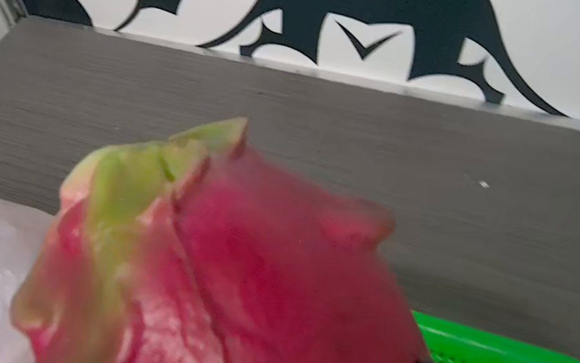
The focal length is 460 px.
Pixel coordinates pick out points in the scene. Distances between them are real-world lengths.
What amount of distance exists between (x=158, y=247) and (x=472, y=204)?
19.43 inches

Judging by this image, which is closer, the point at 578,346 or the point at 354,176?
the point at 578,346

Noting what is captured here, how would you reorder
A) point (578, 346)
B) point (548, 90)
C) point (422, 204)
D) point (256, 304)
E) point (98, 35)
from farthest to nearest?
point (98, 35) → point (548, 90) → point (422, 204) → point (578, 346) → point (256, 304)

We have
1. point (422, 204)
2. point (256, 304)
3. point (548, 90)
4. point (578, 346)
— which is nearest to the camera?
point (256, 304)

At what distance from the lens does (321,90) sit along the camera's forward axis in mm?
613

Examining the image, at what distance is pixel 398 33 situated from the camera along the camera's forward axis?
1.933 feet

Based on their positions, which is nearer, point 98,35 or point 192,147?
point 192,147

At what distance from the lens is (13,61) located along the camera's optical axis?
639 mm

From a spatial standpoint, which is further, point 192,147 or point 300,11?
point 300,11

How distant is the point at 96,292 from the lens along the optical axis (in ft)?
0.248

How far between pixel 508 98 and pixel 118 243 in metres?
0.630

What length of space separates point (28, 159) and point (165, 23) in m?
0.277

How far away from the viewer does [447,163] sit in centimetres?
54.8

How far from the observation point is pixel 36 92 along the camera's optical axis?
0.604 m

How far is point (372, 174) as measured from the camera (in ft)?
1.766

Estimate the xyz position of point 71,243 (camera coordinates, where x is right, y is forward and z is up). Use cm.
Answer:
(-4.0, 8.1, -1.0)

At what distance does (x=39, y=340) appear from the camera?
7.8 centimetres

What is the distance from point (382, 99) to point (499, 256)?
0.220m

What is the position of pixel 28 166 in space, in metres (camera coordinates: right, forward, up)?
(-0.325, 0.535, 0.018)

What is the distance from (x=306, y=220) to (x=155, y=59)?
2.026 feet

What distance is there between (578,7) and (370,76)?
0.791 feet

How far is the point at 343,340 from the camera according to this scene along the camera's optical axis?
8.1 cm

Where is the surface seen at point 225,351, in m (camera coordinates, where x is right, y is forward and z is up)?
(-0.010, 0.071, -0.023)
